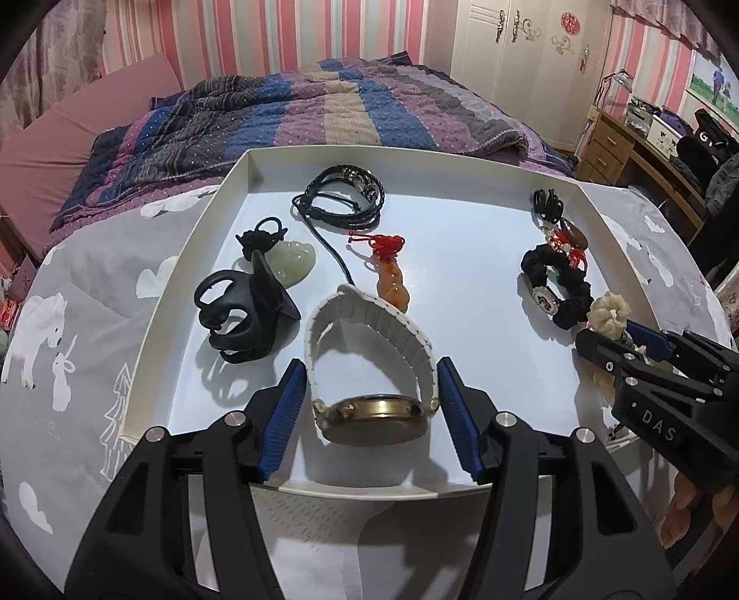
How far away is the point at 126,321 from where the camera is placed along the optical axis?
150mm

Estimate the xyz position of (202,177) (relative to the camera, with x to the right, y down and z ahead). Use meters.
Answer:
(-0.517, -0.366, 0.727)

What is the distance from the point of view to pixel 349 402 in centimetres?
9.2

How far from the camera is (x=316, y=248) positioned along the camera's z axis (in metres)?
0.193

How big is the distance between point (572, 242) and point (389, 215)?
0.169 meters

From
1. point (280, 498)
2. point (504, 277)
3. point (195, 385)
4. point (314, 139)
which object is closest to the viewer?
point (280, 498)

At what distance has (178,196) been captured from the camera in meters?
0.224

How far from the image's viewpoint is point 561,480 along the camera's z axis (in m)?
0.054

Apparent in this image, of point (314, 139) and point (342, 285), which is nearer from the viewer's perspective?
point (342, 285)

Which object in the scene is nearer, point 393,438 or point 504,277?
point 393,438

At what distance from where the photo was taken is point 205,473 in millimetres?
51

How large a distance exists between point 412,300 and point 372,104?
1.128 m

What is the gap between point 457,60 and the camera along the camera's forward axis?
1.469 metres

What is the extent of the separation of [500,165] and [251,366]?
0.836 ft

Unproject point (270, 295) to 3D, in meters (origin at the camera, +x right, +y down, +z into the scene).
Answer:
(-0.047, 0.000, 0.131)

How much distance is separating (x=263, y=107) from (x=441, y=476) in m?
1.334

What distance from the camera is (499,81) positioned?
159.9 cm

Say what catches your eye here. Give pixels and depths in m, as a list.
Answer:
- white tray (185, 277): 0.147 m
